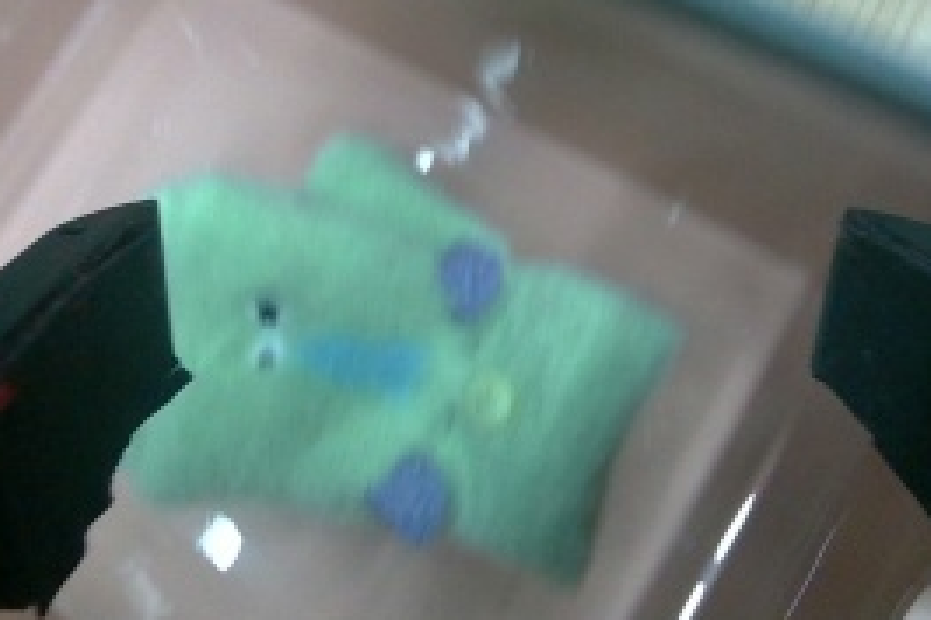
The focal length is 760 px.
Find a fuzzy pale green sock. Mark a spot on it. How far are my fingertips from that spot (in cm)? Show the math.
Where the fingertips would meet: pixel (488, 268), depth ≈ 11.4 cm
Fuzzy pale green sock: pixel (425, 373), depth ≈ 15.3 cm
Ahead = object depth − fingertip depth = 15.3 − 11.4 = 3.9 cm
Right of the fingertips ≈ -0.9 cm
Down from the fingertips ≈ 2.4 cm
Total distance = √(ahead² + right² + down²) = √(3.9² + (-0.9)² + 2.4²) = 4.7 cm
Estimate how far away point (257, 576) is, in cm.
19.0
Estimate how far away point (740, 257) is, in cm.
18.4
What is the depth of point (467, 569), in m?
0.180
